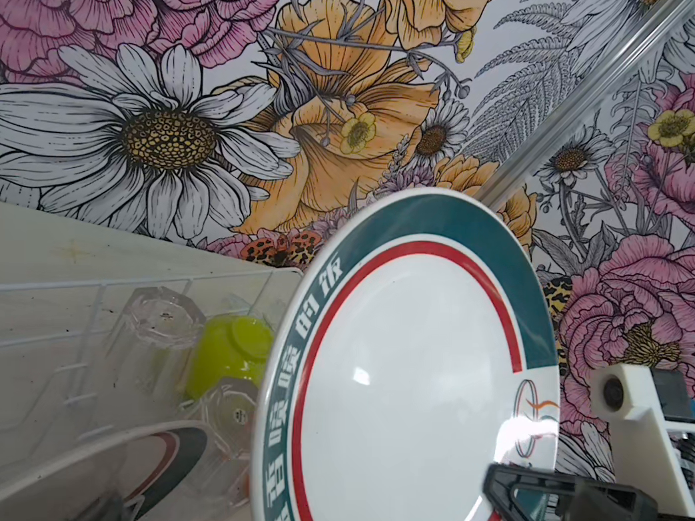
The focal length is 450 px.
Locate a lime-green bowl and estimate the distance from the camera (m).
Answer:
[226,348], 0.445 m

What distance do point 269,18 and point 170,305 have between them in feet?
1.011

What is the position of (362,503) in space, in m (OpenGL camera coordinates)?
(0.006, -0.097, -0.191)

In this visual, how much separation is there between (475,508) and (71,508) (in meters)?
0.221

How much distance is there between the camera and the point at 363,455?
194 millimetres

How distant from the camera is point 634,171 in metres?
0.724

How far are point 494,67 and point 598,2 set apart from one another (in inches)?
7.00

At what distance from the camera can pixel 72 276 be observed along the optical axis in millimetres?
476

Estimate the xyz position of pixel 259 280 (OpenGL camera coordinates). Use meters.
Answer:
(-0.135, -0.028, -0.689)

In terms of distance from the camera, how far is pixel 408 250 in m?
0.209

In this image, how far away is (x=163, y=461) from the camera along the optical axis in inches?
11.17

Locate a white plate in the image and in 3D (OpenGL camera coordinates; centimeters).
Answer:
(406, 432), at (2.8, -7.7, -21.5)

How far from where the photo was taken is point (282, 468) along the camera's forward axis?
0.507ft

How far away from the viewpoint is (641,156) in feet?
2.363

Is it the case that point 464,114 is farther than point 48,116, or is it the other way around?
point 464,114

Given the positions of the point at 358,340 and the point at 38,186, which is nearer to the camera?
the point at 358,340

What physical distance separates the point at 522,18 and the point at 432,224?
1.818 ft

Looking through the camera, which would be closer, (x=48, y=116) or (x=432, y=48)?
(x=48, y=116)

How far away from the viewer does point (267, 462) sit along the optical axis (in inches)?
5.70
